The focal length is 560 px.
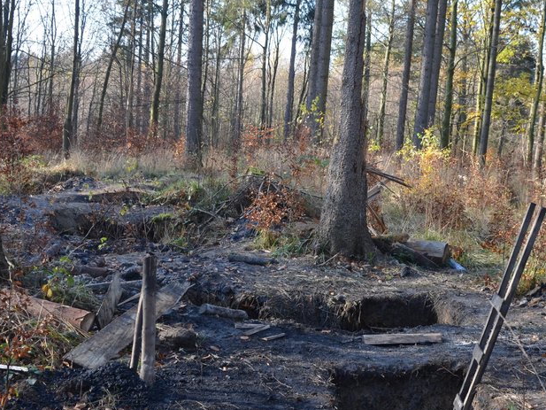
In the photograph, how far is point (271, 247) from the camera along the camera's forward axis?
7.16 metres

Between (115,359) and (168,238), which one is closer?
(115,359)

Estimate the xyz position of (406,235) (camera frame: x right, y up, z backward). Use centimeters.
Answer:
(177, -40, -734)

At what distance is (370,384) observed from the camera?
414 cm

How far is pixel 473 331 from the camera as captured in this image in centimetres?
496

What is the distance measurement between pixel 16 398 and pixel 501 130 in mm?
27730

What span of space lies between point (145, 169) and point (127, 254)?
5.69 meters

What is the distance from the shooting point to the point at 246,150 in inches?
409

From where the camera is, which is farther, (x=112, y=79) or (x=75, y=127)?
(x=112, y=79)

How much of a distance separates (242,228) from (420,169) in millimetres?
3822

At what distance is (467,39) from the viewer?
19526mm

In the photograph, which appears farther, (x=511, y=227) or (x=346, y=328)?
(x=511, y=227)

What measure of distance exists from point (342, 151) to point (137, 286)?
2.81m

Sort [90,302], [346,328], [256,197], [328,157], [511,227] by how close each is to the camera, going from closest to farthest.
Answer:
[90,302]
[346,328]
[511,227]
[256,197]
[328,157]

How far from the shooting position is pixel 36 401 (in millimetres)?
3120

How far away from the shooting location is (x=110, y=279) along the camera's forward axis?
5.29 m

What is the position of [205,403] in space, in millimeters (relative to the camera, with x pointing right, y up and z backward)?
(-398, -1173, -3297)

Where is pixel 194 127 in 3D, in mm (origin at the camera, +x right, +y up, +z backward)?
(-1753, 1735, -12384)

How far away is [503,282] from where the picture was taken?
329cm

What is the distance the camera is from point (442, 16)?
15352mm

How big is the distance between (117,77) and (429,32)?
23.0m

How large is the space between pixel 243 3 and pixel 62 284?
20.4 metres

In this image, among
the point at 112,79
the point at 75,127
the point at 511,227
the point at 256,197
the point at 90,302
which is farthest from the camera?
the point at 112,79
